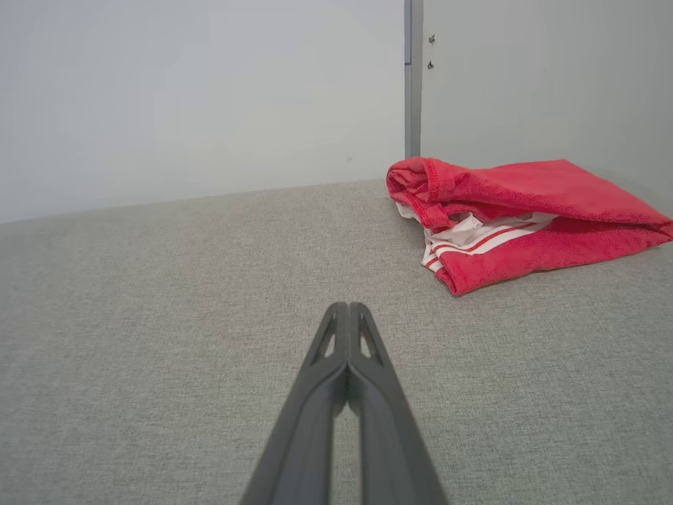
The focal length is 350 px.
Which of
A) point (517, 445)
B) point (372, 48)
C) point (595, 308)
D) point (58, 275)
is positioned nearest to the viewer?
point (517, 445)

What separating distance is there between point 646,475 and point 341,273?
0.704ft

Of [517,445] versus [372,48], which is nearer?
[517,445]

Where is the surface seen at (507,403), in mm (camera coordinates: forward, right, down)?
(183, 95, 84)

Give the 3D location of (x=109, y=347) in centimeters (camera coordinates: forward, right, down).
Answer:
(24.5, -16.4, 6.8)

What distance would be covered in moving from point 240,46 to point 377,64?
0.696ft

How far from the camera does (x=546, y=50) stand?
1.996 feet

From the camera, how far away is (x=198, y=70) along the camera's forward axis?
57.2 centimetres

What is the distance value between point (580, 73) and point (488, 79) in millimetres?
171

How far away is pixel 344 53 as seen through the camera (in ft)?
1.827

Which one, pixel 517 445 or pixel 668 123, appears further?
pixel 668 123

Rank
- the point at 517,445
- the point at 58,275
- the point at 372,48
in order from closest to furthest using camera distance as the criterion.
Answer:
the point at 517,445 → the point at 58,275 → the point at 372,48

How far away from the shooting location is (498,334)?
21.7 centimetres

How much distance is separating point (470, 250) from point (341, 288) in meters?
0.107

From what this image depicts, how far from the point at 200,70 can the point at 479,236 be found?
1.710ft

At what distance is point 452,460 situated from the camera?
16.4 cm

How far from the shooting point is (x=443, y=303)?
0.797 ft

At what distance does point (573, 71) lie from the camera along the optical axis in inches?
24.69

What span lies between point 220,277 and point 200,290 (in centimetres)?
1.9

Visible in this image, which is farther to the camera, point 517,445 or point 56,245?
point 56,245

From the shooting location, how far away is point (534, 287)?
24.8 cm

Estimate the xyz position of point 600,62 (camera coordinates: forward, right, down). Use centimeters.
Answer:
(62.1, 47.6, -34.4)

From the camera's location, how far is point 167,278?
0.300m
